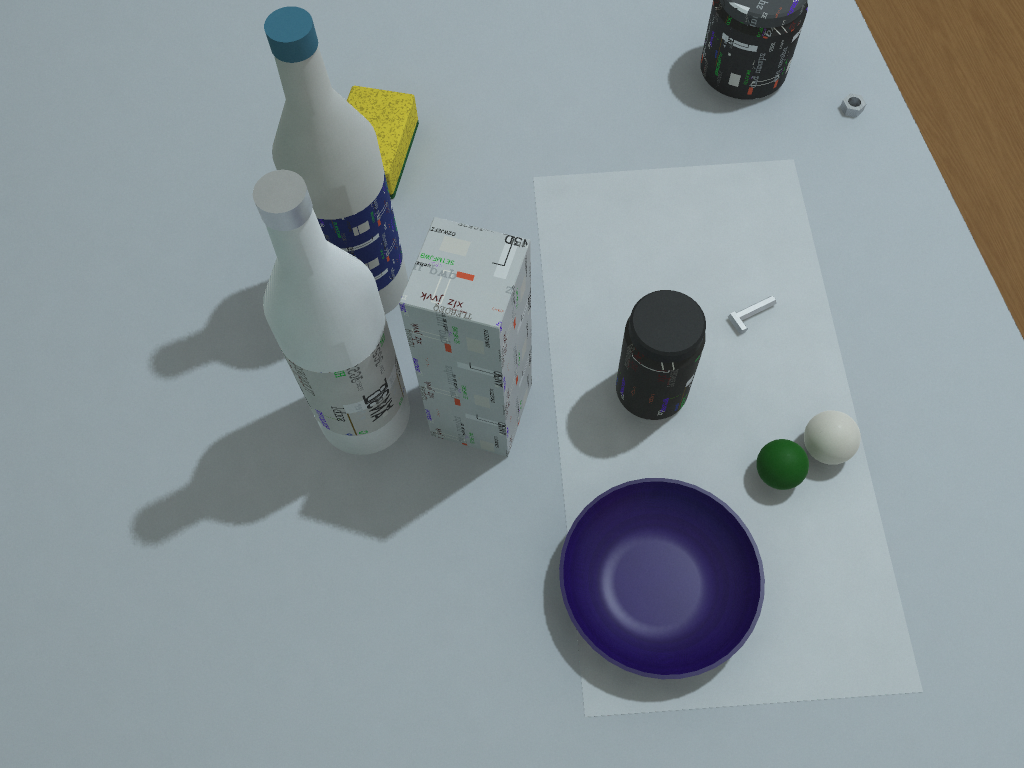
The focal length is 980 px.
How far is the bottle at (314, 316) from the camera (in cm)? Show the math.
Actual size: about 7.3 cm
Edges: (275, 336), (376, 286)
Size in pixels = sqrt((376 - 275)^2 + (336 - 286)^2) = 113 px
Depth = focal length * actual size / size in pixels = 980 * 7.3 / 113 = 63.3 cm
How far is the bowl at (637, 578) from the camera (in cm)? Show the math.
Actual size: about 15.0 cm
Edges: (560, 578), (764, 578)
Size in pixels = 764 - 560 = 204 px
Depth = focal length * actual size / size in pixels = 980 * 15.0 / 204 = 72.1 cm
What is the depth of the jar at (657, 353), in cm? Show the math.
Actual size: about 5.8 cm
Edges: (622, 343), (697, 366)
Size in pixels = sqrt((697 - 622)^2 + (366 - 343)^2) = 78 px
Depth = focal length * actual size / size in pixels = 980 * 5.8 / 78 = 72.9 cm
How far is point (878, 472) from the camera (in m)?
0.783
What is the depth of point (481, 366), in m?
0.658
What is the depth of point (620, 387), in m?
0.791
